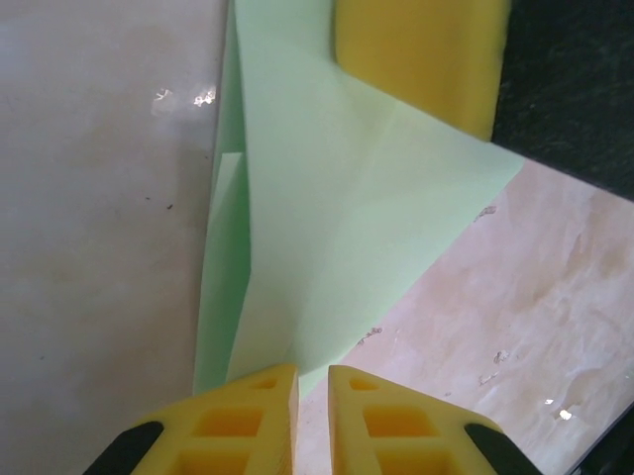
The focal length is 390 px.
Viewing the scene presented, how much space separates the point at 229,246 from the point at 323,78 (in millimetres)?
40

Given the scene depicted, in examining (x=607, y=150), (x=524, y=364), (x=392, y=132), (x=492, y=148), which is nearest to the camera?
(x=607, y=150)

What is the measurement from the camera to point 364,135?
0.09m

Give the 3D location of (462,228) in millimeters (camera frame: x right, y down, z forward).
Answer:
(47, -4, 120)

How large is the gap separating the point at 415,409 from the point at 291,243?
43mm

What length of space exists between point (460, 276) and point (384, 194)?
4.7cm

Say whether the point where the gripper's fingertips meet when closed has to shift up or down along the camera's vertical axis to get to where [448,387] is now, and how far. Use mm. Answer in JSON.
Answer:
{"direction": "down", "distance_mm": 20}

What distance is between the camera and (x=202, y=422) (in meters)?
0.07

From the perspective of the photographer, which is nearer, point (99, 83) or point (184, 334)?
point (99, 83)

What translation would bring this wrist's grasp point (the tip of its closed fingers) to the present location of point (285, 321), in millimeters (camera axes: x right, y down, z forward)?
(-7, -15, 1)

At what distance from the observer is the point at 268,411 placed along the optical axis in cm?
6.8

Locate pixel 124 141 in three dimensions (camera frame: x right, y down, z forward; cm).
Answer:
(-3.2, -1.7, 6.6)

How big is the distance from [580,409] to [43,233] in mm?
283

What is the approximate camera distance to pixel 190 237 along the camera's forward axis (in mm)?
77

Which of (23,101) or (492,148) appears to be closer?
(23,101)

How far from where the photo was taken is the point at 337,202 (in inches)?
3.66

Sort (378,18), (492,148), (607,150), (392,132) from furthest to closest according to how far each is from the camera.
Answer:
(492,148) → (392,132) → (378,18) → (607,150)

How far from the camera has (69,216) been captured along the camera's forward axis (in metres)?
0.07

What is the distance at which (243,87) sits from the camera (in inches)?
2.90

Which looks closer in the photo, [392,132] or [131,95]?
[131,95]

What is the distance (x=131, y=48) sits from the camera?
63 millimetres

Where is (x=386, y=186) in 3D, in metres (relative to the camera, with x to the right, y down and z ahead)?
(0.019, -0.014, 0.099)

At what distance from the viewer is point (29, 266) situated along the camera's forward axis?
0.06m

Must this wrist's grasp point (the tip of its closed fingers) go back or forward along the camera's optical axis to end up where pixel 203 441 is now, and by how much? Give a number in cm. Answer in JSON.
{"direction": "back", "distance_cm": 3.5}

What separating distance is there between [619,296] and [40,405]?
0.841ft

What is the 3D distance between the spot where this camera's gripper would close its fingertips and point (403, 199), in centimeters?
5.2

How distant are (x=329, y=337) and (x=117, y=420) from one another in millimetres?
52
